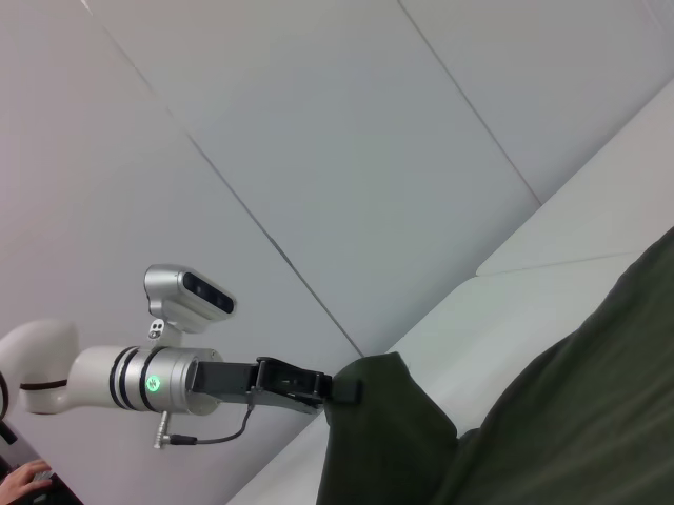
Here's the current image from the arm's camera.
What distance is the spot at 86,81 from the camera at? 33.9 inches
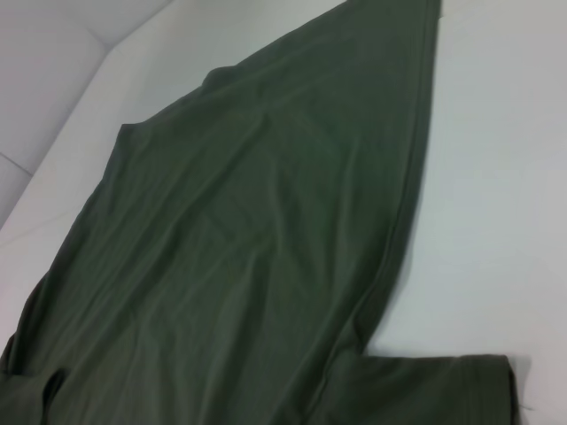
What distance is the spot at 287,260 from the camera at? 15.0 inches
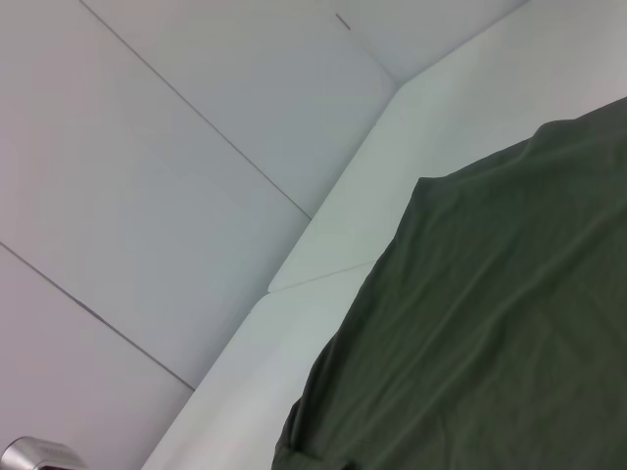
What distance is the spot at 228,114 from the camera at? 43.8 inches
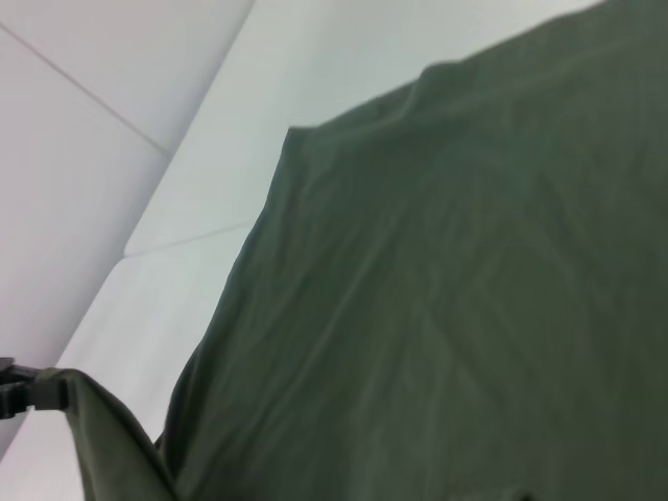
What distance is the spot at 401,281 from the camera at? 17.9 inches
